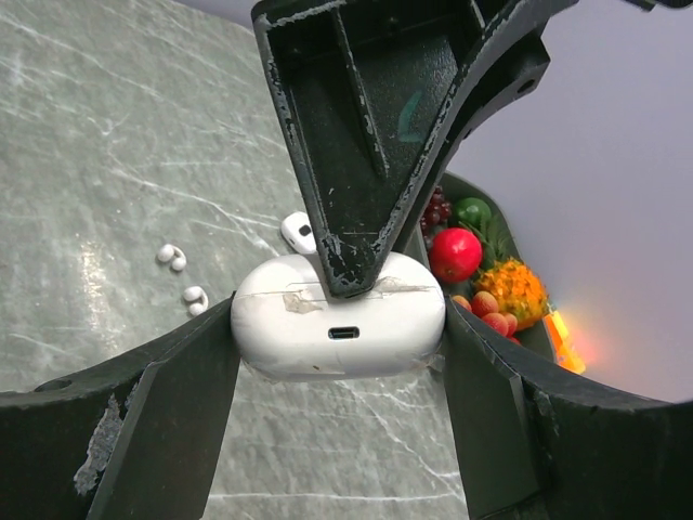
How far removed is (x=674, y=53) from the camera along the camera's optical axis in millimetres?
588

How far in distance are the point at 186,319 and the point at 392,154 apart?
33.3 centimetres

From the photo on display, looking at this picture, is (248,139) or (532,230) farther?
(532,230)

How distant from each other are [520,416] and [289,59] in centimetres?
11.0

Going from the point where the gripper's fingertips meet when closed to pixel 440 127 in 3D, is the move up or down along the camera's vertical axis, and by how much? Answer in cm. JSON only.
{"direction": "up", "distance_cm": 5.4}

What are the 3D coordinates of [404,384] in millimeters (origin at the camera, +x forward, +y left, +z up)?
(520, -61, -155)

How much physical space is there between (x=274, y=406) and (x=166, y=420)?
0.337 m

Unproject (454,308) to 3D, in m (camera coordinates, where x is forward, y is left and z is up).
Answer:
(0.133, -0.031, -0.016)

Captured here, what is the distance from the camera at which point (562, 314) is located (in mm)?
725

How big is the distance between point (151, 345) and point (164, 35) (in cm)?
58.8

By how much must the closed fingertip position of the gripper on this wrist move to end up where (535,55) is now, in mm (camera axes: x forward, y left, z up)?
(14, -75, 96)

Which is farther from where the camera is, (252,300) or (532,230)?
(532,230)

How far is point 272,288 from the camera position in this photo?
12.7 centimetres

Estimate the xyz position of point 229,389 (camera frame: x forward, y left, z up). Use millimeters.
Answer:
(132, 39, -41)

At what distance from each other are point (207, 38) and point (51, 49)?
216 millimetres

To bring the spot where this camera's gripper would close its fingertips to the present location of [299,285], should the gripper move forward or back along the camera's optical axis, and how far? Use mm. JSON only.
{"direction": "back", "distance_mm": 21}

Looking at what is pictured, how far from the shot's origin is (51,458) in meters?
0.057

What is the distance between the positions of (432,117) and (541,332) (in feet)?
2.038

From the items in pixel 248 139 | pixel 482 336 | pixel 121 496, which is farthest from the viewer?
pixel 248 139

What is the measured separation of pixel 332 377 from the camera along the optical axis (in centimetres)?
13.0

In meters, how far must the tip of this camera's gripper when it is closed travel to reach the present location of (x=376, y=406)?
0.364

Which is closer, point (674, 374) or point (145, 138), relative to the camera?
point (145, 138)

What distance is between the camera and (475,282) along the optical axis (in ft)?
2.183

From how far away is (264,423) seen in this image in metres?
0.393

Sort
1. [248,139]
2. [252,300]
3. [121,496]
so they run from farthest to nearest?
[248,139] > [252,300] > [121,496]

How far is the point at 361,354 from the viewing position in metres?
0.125

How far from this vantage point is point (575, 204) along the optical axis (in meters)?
0.699
